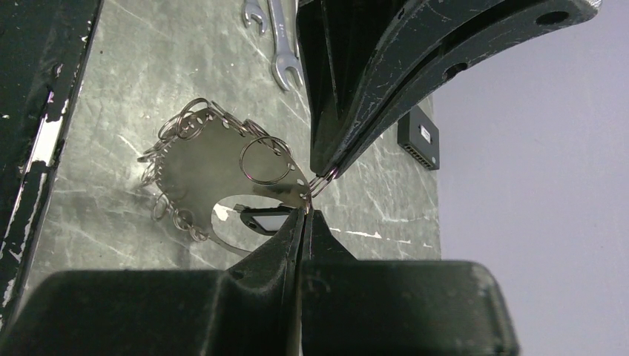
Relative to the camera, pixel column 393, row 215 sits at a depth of 57.0 cm.
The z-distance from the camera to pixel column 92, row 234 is 21.9 cm.
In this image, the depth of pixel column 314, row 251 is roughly 9.1 cm.
